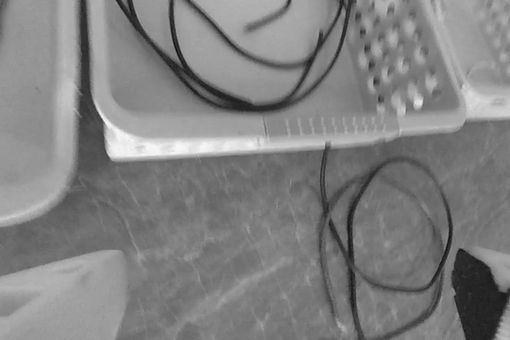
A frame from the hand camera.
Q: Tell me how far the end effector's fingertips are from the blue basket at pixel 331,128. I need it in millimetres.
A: Roughly 90 mm
